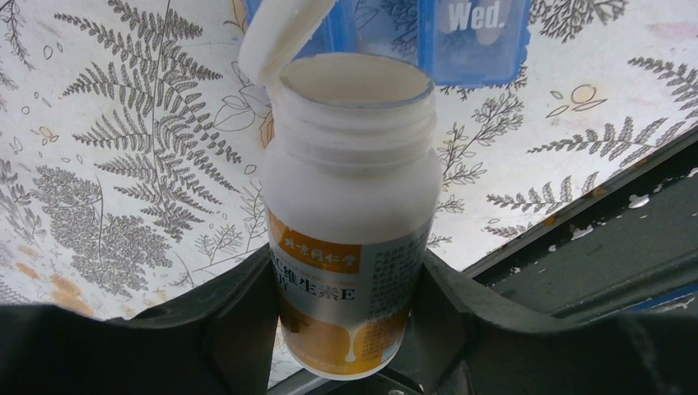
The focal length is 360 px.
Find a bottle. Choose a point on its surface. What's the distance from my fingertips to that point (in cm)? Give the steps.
Where the fingertips would meet: at (345, 246), depth ≈ 14.9 cm
Bottle: at (352, 164), depth ≈ 7.5 cm
Ahead = object depth − fingertip depth = 7.5 − 14.9 = -7.4 cm
Right of the fingertips ≈ 0.3 cm
Down from the fingertips ≈ -2.6 cm
Straight-line distance = √(ahead² + right² + down²) = √((-7.4)² + 0.3² + (-2.6)²) = 7.8 cm
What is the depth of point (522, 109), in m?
0.135
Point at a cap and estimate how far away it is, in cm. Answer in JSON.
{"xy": [286, 20], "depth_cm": 7.1}
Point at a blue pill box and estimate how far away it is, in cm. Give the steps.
Pixel: (473, 32)
Edge pixels: (419, 43), (528, 43)
Span in pixels = 528 − 419 = 109 px
Physical span ≈ 3.1 cm
Distance = focal length × physical span ÷ span in pixels = 360 × 3.1 ÷ 109 = 10.2 cm
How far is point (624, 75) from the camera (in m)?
0.120
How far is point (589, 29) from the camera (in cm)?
11.4
